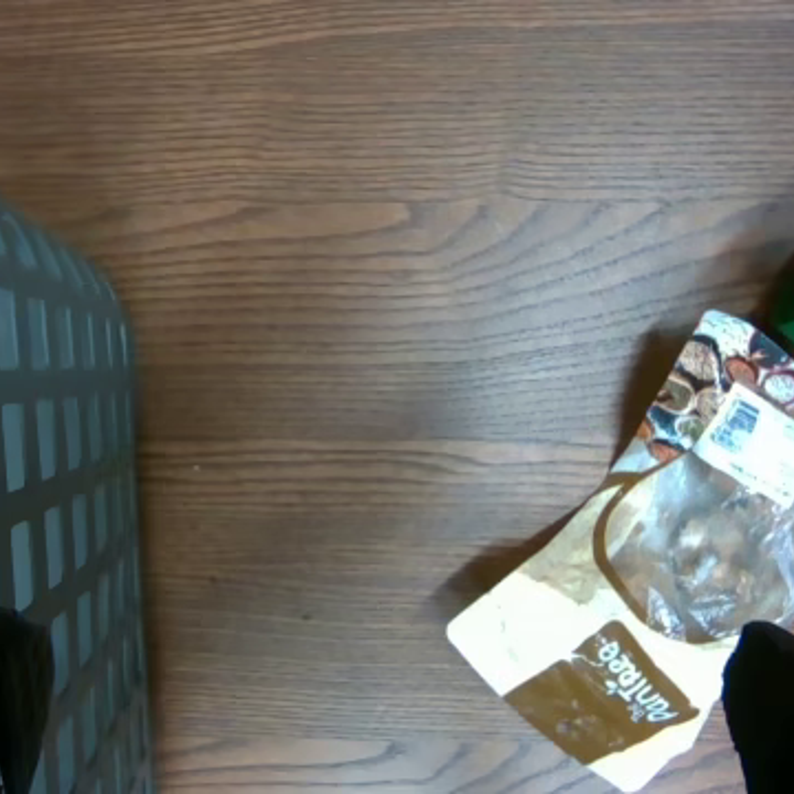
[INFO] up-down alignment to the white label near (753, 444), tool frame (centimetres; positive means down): +9
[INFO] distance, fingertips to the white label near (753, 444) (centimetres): 28
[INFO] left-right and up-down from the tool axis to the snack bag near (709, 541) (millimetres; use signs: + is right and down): [+155, +135]
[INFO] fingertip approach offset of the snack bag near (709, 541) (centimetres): 20
